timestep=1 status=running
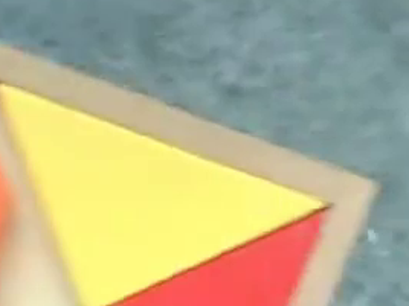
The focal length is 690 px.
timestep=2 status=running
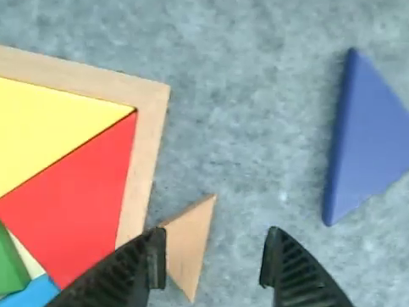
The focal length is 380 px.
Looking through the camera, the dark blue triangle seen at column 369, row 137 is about 5.3 in away.
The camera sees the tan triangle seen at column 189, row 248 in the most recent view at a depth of 5.9 in.
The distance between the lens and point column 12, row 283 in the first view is 7.7 in.
